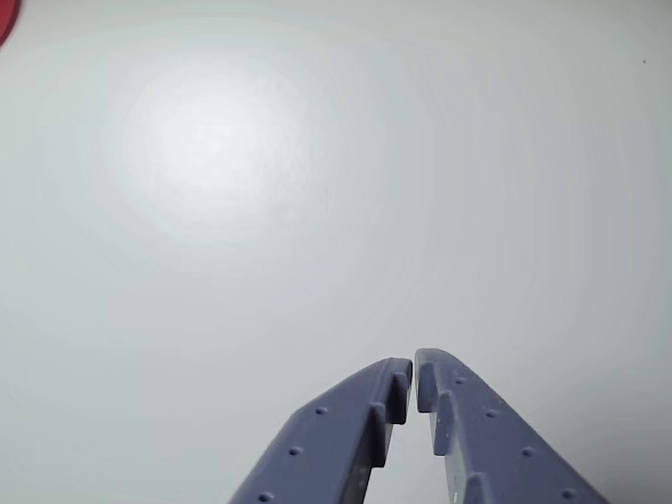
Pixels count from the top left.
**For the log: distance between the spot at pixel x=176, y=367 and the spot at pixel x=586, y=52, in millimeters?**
approx. 271 mm

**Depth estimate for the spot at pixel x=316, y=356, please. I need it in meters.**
approx. 0.295 m

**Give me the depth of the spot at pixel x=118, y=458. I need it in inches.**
approx. 11.6 in

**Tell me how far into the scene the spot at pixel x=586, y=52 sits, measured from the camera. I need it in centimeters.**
approx. 30.2 cm

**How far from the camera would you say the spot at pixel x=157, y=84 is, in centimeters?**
approx. 30.6 cm

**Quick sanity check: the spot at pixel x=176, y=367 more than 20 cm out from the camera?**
yep

